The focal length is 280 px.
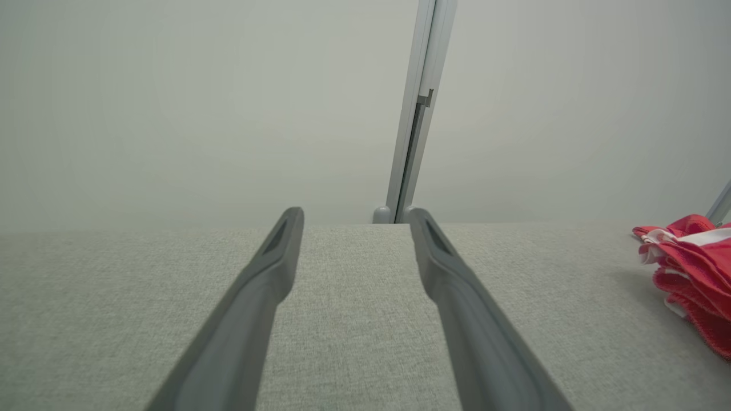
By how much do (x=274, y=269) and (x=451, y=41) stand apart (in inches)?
22.43

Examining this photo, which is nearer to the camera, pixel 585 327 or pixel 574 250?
pixel 585 327

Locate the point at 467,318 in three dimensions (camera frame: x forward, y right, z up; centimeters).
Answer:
(6.3, 2.3, -2.8)

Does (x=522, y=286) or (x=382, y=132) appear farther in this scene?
(x=382, y=132)

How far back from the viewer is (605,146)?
0.685 m

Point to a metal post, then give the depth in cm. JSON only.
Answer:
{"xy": [413, 115], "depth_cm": 58.2}

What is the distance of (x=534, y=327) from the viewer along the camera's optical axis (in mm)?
207

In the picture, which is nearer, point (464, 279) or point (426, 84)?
point (464, 279)

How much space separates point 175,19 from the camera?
0.424 m

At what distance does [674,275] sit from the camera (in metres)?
0.240

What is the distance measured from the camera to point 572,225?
386 millimetres

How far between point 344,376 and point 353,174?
0.465 metres

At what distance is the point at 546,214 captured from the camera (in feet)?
2.458

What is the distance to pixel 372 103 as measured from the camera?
1.776 ft

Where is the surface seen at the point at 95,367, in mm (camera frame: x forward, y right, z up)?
(152, -157, -99)

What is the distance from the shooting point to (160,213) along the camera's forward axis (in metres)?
0.562

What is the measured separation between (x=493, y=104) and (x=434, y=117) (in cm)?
13.0

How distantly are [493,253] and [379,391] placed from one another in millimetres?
198
